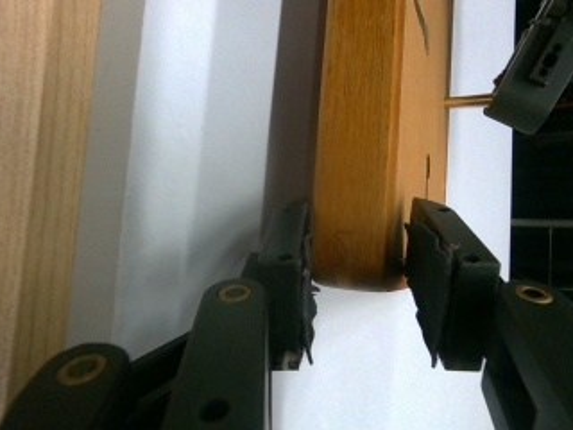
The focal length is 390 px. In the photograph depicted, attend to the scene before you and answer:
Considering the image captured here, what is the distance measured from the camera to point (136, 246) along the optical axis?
0.298 ft

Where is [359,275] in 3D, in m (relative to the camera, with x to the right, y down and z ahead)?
(0.018, 0.014, 0.092)

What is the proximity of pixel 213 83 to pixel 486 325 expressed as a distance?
0.087 metres

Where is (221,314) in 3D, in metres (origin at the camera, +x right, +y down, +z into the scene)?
(-0.010, 0.016, 0.063)

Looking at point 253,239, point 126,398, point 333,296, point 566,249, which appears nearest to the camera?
point 126,398

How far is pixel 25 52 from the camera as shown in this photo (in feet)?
0.293

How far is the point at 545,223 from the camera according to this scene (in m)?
1.547

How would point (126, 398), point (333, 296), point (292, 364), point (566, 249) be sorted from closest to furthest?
point (126, 398), point (292, 364), point (333, 296), point (566, 249)

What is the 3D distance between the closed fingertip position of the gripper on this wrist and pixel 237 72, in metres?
0.057

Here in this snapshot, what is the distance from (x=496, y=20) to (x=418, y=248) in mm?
409

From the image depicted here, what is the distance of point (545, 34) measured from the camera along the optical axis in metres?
0.149

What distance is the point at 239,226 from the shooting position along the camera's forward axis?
0.114 meters

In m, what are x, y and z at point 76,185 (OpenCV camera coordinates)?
(-0.049, -0.007, 0.096)

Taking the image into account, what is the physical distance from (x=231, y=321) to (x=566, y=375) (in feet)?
0.153

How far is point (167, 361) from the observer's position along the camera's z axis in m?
0.064

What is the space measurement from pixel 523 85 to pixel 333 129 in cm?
11.1

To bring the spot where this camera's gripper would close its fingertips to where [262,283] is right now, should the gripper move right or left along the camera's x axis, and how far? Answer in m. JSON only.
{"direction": "left", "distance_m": 0.023}

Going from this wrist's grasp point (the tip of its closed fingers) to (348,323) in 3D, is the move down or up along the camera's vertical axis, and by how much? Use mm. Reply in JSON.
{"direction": "down", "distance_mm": 39}

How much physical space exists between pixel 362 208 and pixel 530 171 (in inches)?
82.41

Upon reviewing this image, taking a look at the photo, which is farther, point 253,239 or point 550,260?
point 550,260

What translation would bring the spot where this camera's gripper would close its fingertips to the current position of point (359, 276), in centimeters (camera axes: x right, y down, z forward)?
(-0.2, 0.8, -1.9)

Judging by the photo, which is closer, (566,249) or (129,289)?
(129,289)

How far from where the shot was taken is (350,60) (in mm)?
96

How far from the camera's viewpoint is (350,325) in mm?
161

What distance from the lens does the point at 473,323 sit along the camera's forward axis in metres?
0.071

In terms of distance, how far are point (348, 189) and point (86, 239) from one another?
0.203 feet

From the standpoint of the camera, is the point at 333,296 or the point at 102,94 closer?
the point at 102,94
